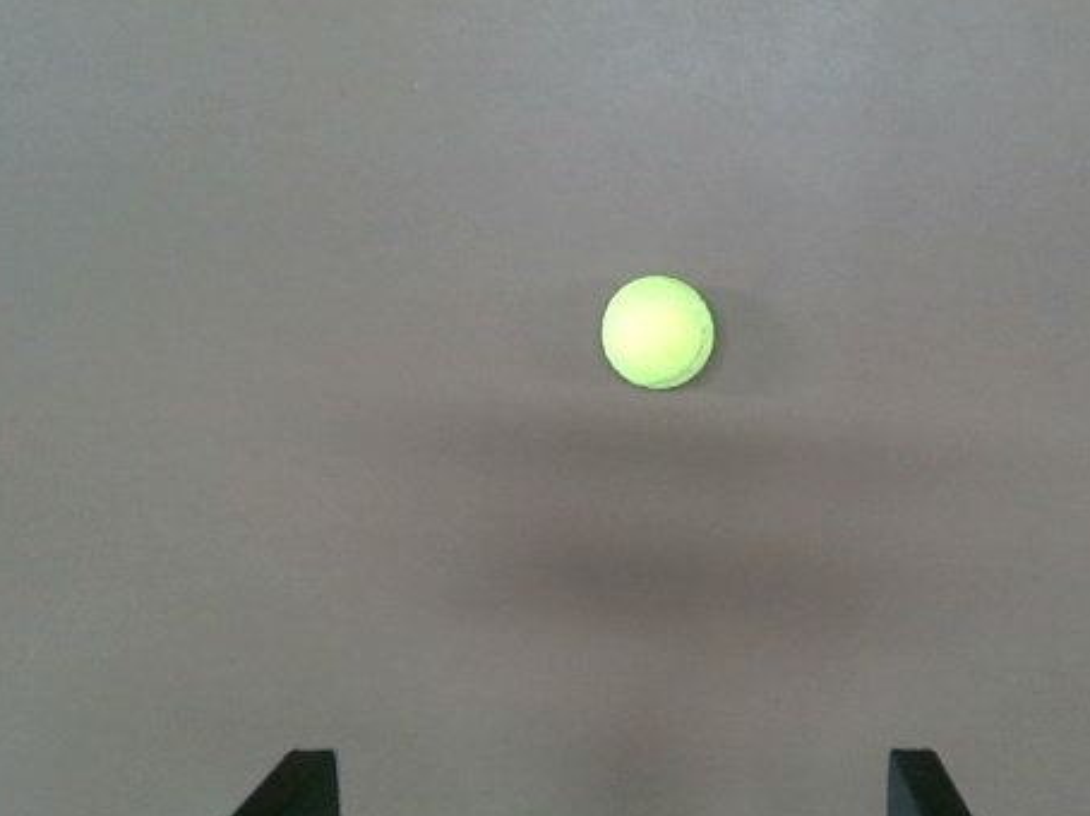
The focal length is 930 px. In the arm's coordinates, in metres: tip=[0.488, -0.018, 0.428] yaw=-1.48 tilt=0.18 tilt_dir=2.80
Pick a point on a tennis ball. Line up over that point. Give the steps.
Tennis ball: at (661, 334)
Going straight down, the gripper lands at: (708, 351)
Offset right in the image: about -0.026 m
Offset up in the image: about 0.012 m
Image right, in the arm's axes = (cos(yaw), sin(yaw)) = (cos(-1.48), sin(-1.48)) = (0.091, -0.996)
Image up, in the arm's axes = (-sin(yaw), cos(yaw)) = (0.996, 0.091)
Move = offset right * image right + offset up * image up = -0.026 * (0.091, -0.996) + 0.012 * (0.996, 0.091) = (0.010, 0.027) m
Target = tip + move = (0.488, -0.018) + (0.010, 0.027) = (0.498, 0.009) m
Length of the move = sqrt(0.010^2 + 0.027^2) = 0.029 m
Lined up before the move (within 0.02 m)? 0.029 >= 0.02, so no
